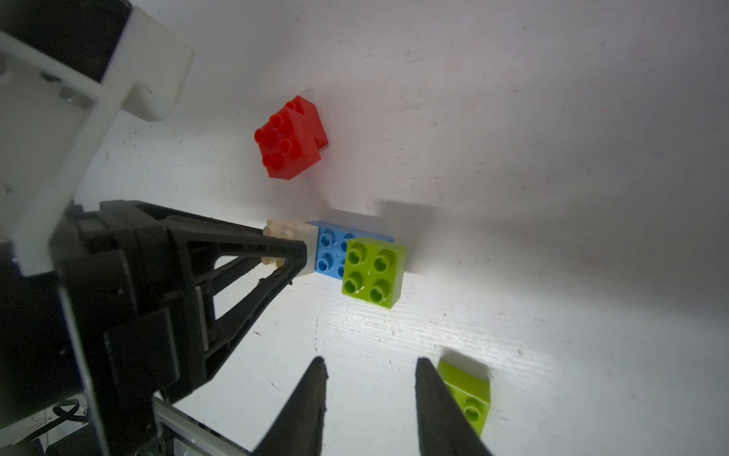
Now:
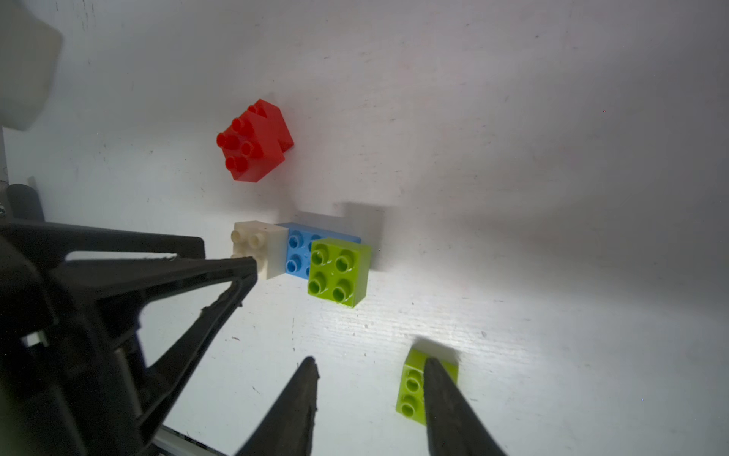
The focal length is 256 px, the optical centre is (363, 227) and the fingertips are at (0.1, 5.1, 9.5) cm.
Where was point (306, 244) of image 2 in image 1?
[339, 243]
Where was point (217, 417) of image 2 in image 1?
[234, 408]
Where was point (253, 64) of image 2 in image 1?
[291, 60]
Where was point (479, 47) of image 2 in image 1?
[534, 51]
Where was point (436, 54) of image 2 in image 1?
[486, 57]
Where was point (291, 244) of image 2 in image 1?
[322, 243]
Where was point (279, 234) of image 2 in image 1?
[309, 232]
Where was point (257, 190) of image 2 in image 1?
[287, 187]
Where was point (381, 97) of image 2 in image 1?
[424, 99]
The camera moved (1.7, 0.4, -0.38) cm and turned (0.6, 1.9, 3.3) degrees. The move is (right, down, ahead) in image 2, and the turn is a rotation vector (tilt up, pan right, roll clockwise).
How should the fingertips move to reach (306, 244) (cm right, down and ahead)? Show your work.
Match in image 1: (339, 243)
Lens distortion: small
Corrected for the turn = (339, 243) rotated by (-0.6, -1.9, -3.3) degrees = (331, 247)
Disparity in x = 331 - 306 = 25 px
Pixels from centre = 331 - 363 = -32 px
Depth = (focal length * move right - pixels from centre * move ahead) / disparity = (256 * 1.7 - (-32) * (-0.38)) / 25 = (435.2 - 12.16) / 25 = 423.04 / 25 = 16.9 cm
Right of the camera = (x - centre x) * depth / focal length = (306 - 363) * 16.9 / 256 = -3.8 cm
Down from the camera = (y - centre y) * depth / focal length = (244 - 227) * 16.9 / 256 = 1.1 cm
From the fingertips = (right, down, depth) - fingertips = (-3.8, 1.1, 16.9) - (0.1, 5.1, 9.5) = (-3.9, -4.0, 7.4) cm
Between the fingers? no
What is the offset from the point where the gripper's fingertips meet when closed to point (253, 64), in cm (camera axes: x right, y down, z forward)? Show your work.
Match in image 1: (291, 60)
Lens distortion: small
Corrected for the turn = (291, 60) rotated by (-0.6, -1.9, -3.3) degrees = (273, 67)
Disparity in x = 273 - 253 = 20 px
Pixels from centre = 273 - 363 = -90 px
Depth = (focal length * move right - pixels from centre * move ahead) / disparity = (256 * 1.7 - (-90) * (-0.38)) / 20 = (435.2 - 34.2) / 20 = 401 / 20 = 20.1 cm
Right of the camera: about -8.7 cm
Down from the camera: about -11.9 cm
From the fingertips = (right, down, depth) - fingertips = (-8.7, -11.9, 20.1) - (0.1, 5.1, 9.5) = (-8.8, -17.0, 10.6) cm
Between the fingers? no
